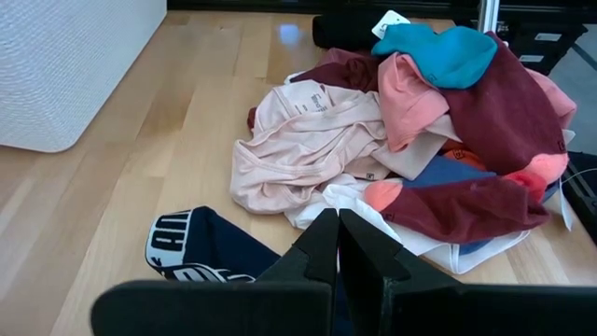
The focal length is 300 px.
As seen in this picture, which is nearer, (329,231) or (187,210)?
(329,231)

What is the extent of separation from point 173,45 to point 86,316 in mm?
391

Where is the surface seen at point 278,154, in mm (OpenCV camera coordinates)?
(-23, -17, 310)

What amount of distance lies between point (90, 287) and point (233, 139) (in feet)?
0.640

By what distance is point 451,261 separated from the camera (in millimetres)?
242

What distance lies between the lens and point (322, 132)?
1.015 ft

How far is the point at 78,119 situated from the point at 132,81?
0.346 feet

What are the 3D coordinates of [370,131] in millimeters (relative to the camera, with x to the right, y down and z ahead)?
(69, -40, 299)

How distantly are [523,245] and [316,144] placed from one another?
0.221 metres

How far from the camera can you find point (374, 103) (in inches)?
12.34

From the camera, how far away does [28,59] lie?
9.57 inches

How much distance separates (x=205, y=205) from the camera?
297 millimetres

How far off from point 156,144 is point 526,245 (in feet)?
1.307

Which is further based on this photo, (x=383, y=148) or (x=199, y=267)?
(x=383, y=148)

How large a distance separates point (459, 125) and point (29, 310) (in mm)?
393

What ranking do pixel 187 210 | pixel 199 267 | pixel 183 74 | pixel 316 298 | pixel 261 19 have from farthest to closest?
pixel 261 19 → pixel 183 74 → pixel 187 210 → pixel 199 267 → pixel 316 298

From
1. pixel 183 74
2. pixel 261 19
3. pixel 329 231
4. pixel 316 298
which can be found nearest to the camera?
pixel 316 298

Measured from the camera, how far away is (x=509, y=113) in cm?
26.8

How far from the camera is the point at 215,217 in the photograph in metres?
0.281

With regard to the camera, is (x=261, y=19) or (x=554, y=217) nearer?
(x=554, y=217)

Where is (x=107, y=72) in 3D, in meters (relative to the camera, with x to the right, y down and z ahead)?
(-0.235, -0.120, 0.363)

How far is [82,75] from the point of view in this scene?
0.316 metres

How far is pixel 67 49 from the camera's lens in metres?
0.283
